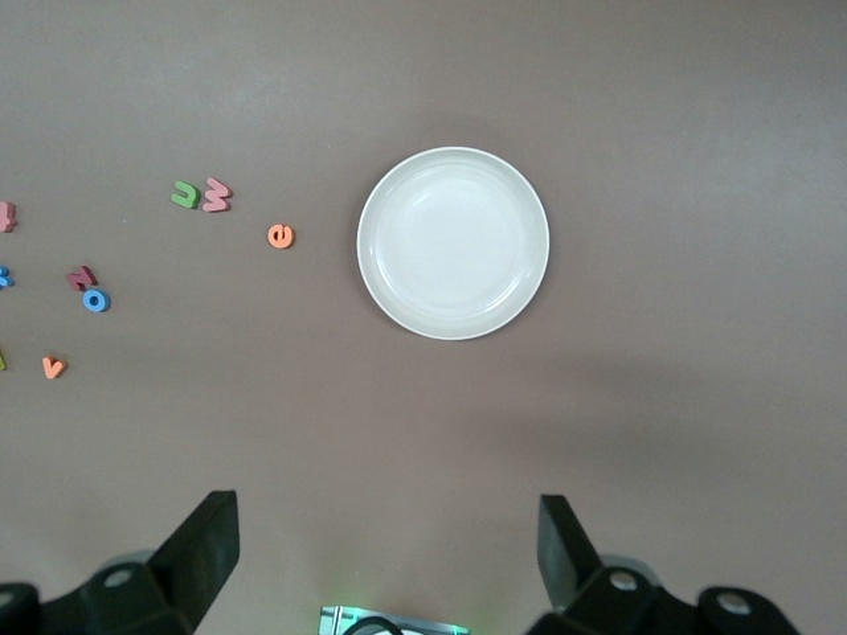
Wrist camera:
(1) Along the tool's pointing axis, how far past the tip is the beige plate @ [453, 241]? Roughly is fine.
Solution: Around 40 centimeters
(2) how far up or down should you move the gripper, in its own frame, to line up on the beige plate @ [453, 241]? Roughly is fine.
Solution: Up 10 centimeters
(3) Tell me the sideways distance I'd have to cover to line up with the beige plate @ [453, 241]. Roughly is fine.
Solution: Right 4 centimeters
